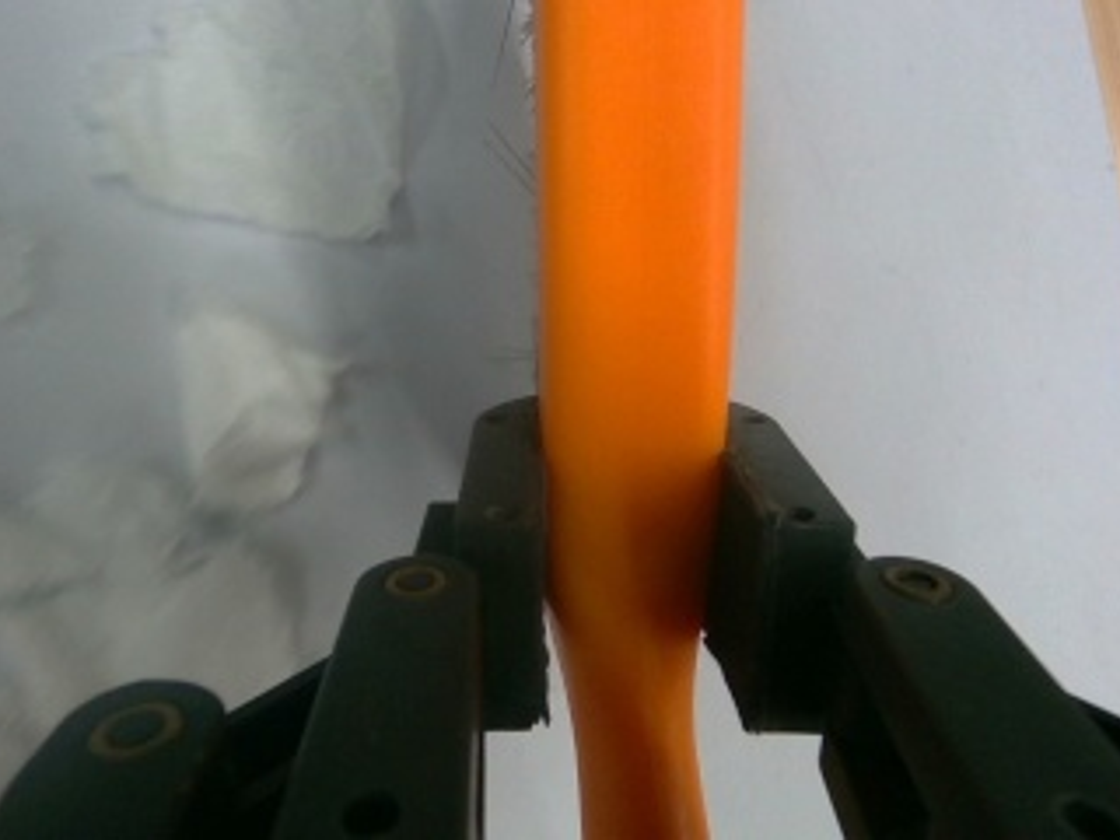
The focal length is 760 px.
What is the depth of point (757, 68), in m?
0.179
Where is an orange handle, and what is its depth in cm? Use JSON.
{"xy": [638, 57], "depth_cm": 7.8}
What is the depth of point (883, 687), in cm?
6.2
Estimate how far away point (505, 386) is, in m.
0.158
